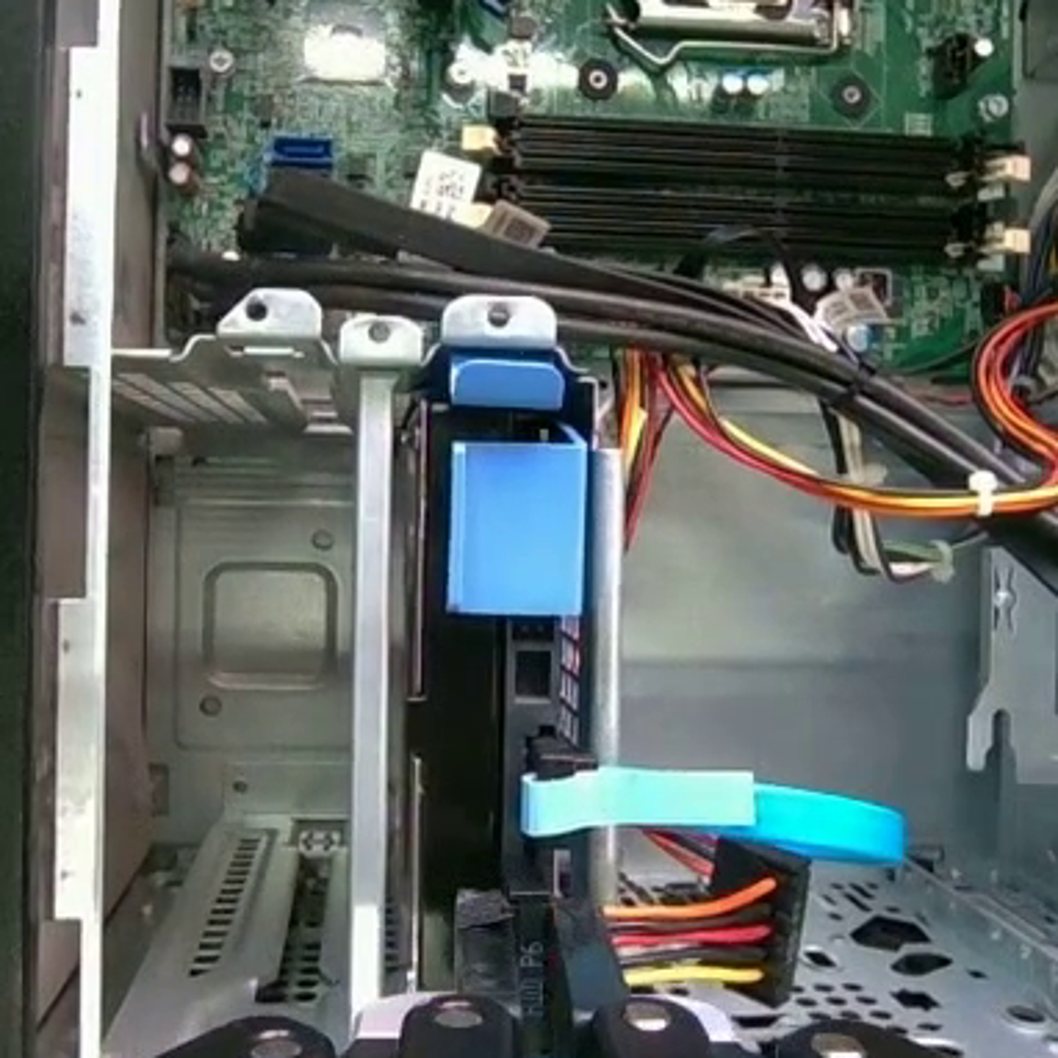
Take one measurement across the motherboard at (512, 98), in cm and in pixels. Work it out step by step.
True span ≈ 24.3 cm
Endpoints: (164, 98), (1012, 98)
Span in pixels = 1012 - 164 = 848 px
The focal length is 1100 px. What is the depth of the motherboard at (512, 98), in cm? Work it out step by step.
Depth = focal length · true span / span in pixels = 1100 · 24.3 / 848 = 31.5 cm
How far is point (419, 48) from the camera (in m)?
0.305
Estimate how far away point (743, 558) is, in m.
0.330
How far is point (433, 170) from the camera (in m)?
0.238
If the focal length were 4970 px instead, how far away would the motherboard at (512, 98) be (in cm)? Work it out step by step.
Depth = focal length · true span / span in pixels = 4970 · 24.3 / 848 = 142.4 cm
